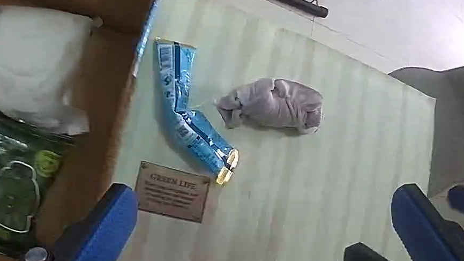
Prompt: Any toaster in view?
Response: no

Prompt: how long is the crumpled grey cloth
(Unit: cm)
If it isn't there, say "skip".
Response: 12.8 cm

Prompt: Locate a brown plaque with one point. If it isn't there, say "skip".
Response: (173, 198)

